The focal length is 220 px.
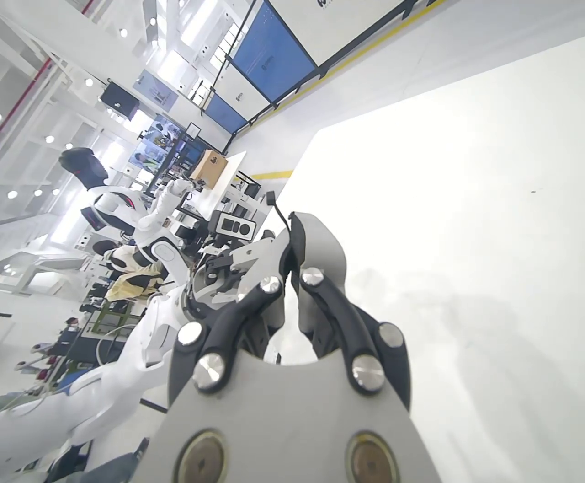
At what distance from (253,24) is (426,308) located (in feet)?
11.770

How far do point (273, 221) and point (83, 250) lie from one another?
17.805 feet

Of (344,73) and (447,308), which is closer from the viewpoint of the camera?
(447,308)

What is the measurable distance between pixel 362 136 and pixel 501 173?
0.301m

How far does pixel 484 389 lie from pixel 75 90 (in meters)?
6.373

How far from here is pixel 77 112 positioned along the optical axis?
395.1 cm

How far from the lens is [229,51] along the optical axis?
10.090 feet

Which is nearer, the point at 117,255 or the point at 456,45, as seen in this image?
the point at 456,45

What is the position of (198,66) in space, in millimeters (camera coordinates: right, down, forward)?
(-2013, -3407, 4241)

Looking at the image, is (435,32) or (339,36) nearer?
(435,32)

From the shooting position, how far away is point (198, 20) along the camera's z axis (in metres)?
3.888

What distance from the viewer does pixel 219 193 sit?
1.495 metres

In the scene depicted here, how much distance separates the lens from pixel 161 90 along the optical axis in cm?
415.0

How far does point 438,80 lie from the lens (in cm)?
122.0

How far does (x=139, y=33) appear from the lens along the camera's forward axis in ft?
12.769

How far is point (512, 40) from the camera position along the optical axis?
1004mm

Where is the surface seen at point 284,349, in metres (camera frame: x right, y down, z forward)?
(-0.020, 0.219, 0.383)
